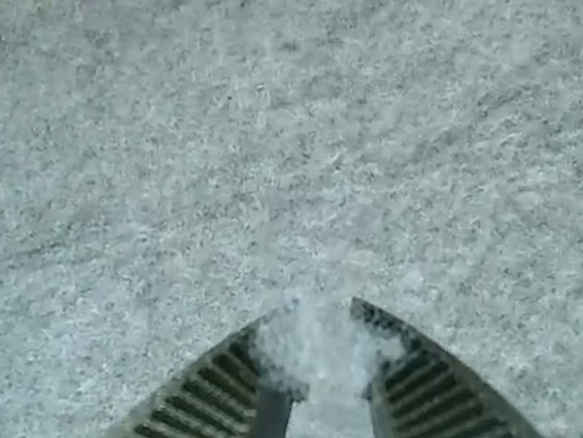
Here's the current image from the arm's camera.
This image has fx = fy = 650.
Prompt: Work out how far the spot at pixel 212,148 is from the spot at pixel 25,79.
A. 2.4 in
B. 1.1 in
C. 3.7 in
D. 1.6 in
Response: C

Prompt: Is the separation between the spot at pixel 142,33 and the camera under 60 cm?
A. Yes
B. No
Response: A

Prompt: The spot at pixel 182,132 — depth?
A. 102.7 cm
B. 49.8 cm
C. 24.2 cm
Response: C

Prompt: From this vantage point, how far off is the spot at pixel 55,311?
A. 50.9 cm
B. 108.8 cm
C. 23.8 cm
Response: C

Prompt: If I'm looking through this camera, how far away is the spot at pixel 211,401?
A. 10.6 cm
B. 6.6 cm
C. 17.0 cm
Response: A

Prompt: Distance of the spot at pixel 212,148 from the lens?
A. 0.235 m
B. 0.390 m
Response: A

